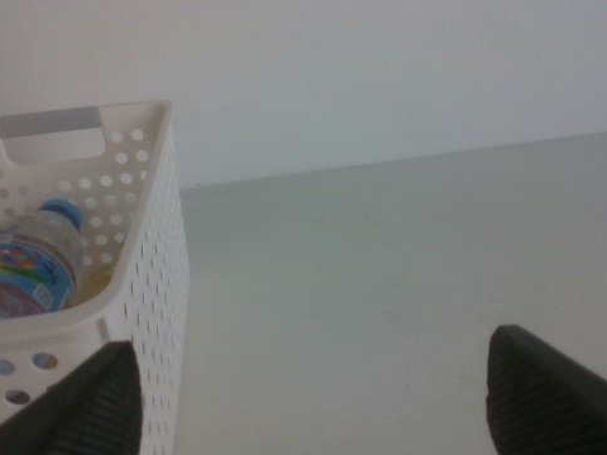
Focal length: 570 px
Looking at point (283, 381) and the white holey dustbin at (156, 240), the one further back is point (283, 381).
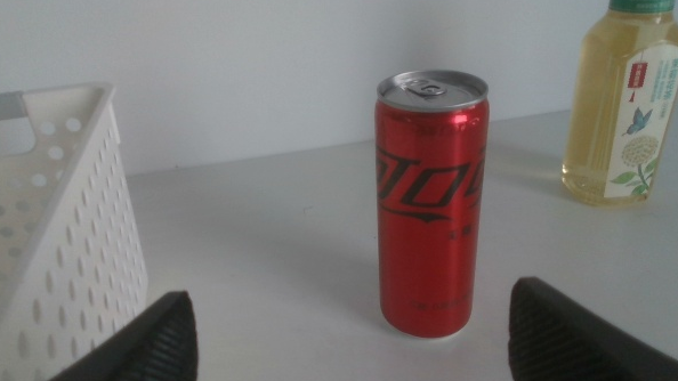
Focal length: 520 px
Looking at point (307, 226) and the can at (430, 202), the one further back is point (307, 226).
